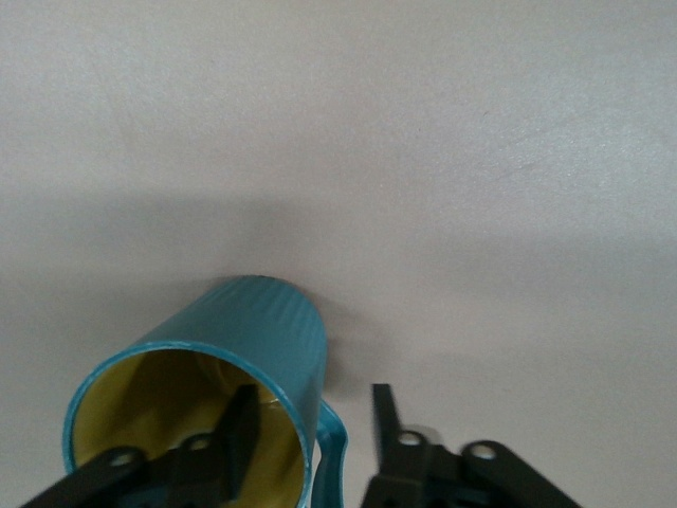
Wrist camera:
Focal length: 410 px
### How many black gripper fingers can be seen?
There are two black gripper fingers.

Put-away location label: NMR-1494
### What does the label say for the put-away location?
The put-away location is NMR-1494.

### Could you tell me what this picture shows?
A blue cup with a yellow inside and a handle lies on its side on a plain pale surface, with two black gripper fingers reaching in from the bottom edge.

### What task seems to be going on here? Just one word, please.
Grasping

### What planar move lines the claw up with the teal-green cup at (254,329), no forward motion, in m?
left 0.020 and up 0.035

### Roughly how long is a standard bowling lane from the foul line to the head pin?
It is 60 feet, or about 18.3 metres.

